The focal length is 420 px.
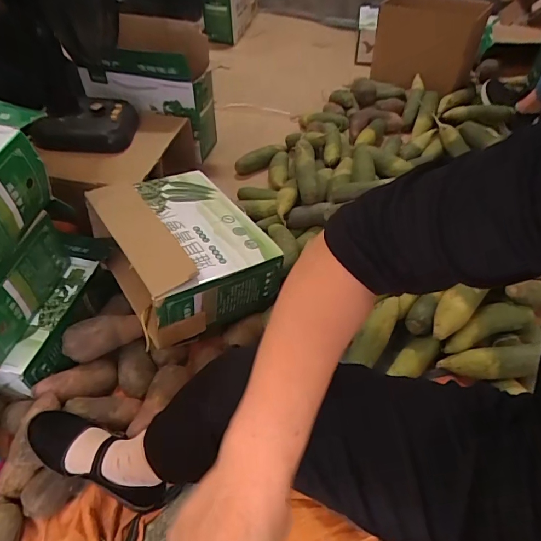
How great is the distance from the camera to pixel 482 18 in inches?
59.41

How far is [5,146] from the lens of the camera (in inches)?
25.28

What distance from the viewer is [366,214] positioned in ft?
1.066

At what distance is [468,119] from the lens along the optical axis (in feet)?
4.575

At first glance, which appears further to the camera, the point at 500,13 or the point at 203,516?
the point at 500,13

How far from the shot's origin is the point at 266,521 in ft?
0.924

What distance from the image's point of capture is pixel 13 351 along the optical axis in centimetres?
74.8

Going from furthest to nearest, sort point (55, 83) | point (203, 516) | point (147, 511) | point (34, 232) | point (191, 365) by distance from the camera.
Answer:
point (55, 83), point (191, 365), point (34, 232), point (147, 511), point (203, 516)

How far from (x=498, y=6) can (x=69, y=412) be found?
221.3 centimetres

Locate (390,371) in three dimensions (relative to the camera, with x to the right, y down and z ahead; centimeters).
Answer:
(24.1, 20.3, 84.2)

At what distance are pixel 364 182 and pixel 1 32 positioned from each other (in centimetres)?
92.5

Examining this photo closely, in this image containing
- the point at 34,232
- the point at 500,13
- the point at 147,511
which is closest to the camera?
the point at 147,511

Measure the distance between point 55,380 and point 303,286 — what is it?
62.0 cm

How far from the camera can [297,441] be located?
0.297 meters

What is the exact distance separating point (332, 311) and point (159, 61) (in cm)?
106.6

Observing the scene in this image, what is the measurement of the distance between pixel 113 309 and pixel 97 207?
21.1cm

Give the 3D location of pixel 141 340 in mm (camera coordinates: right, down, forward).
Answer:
(-261, 143, 845)

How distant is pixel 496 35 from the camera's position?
5.848 ft

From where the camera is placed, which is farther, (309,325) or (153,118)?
(153,118)

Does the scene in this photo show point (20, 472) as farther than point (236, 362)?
Yes

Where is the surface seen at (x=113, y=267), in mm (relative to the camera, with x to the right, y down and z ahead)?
(-351, -6, 939)

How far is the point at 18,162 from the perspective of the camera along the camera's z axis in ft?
2.224

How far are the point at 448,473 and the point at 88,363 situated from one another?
0.648m
